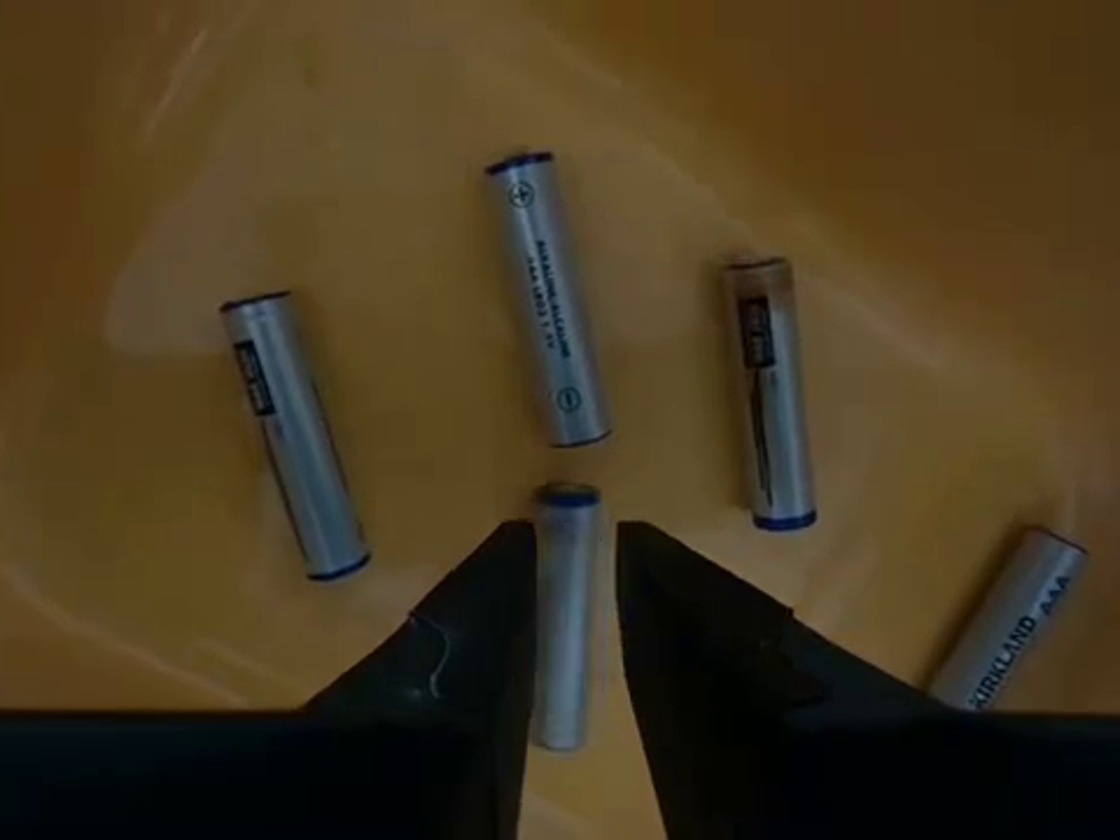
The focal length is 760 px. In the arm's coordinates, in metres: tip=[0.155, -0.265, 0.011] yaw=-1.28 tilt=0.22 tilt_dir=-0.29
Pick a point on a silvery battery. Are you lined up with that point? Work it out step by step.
Silvery battery: pixel (563, 549)
Going straight down, the gripper lands at: (547, 521)
Error right in the picture ≈ 0.003 m
Error up in the picture ≈ -0.005 m
Picture right, in the arm's axes = (cos(yaw), sin(yaw)) = (cos(-1.28), sin(-1.28)) = (0.287, -0.958)
Picture up, in the arm's axes = (-sin(yaw), cos(yaw)) = (0.958, 0.287)
Move = error right × picture right + error up × picture up = 0.003 × (0.287, -0.958) + (-0.005) × (0.958, 0.287) = (-0.004, -0.004) m
Target = tip + move = (0.155, -0.265) + (-0.004, -0.004) = (0.151, -0.269) m
Distance to move = √((-0.004)² + (-0.004)²) = 0.006 m
Lined up (within 0.02 m)? 0.006 < 0.02, so yes
